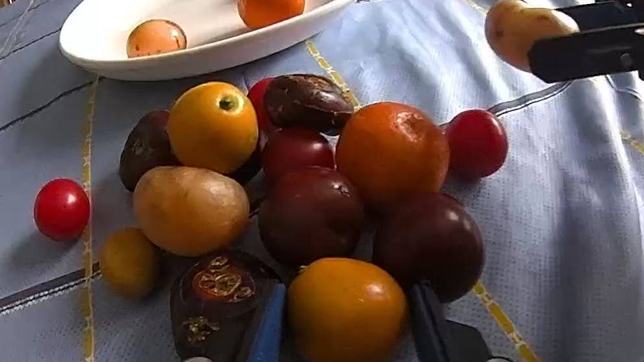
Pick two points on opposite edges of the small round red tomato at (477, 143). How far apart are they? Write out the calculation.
Actual size ≈ 3.1 cm
Edge pixels: (474, 109), (480, 177)
Size in the image = √((480 − 474)² + (177 − 109)²) = 68 px
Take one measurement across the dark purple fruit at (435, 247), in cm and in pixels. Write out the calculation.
Actual size ≈ 3.9 cm
Edge pixels: (389, 213), (477, 279)
Size in the image = √((477 − 389)² + (279 − 213)²) = 110 px
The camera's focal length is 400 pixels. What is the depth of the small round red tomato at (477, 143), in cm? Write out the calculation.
Depth = focal length × actual size ÷ size in the image = 400 × 3.1 ÷ 68 = 18.2 cm
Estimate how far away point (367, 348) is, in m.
0.107
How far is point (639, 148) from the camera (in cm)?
19.7
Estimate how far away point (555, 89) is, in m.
0.235
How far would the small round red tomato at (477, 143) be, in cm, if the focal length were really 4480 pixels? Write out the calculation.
Depth = focal length × actual size ÷ size in the image = 4480 × 3.1 ÷ 68 = 204.2 cm
